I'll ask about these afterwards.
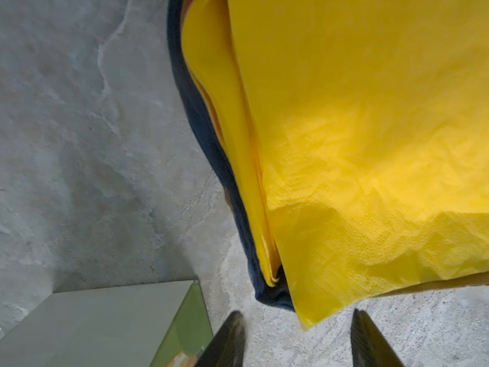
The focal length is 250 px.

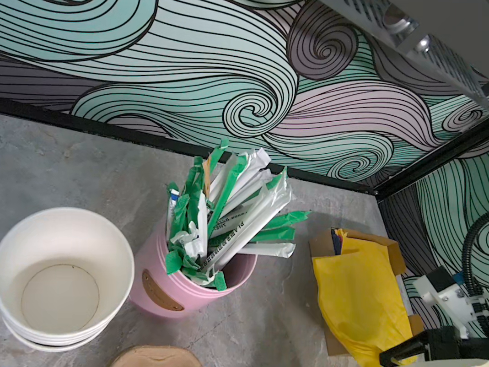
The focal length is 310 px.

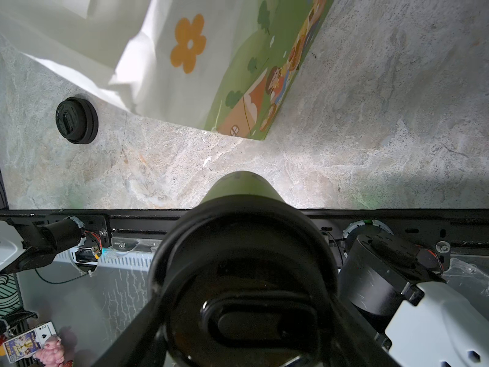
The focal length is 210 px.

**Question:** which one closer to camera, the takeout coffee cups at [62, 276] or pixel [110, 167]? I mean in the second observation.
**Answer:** takeout coffee cups at [62, 276]

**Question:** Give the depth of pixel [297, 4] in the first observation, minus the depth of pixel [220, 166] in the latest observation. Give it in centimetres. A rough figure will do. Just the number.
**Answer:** -27

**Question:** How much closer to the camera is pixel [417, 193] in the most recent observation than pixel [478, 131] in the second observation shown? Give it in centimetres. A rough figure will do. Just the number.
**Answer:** 40

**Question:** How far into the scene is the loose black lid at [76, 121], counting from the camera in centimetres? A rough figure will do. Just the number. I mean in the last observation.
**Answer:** 41

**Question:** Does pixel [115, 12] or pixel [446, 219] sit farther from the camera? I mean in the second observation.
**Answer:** pixel [446, 219]

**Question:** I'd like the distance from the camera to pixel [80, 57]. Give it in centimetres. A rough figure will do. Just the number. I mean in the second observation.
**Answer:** 42

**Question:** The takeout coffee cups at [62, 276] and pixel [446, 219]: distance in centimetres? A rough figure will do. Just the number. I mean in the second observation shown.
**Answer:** 78

